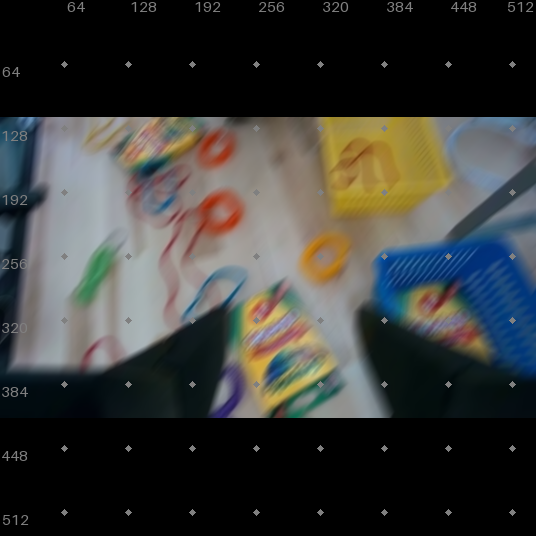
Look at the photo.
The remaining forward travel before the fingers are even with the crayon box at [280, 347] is 11.4cm.
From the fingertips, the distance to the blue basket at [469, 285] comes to 23.3cm.
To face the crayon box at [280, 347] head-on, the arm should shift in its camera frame down.
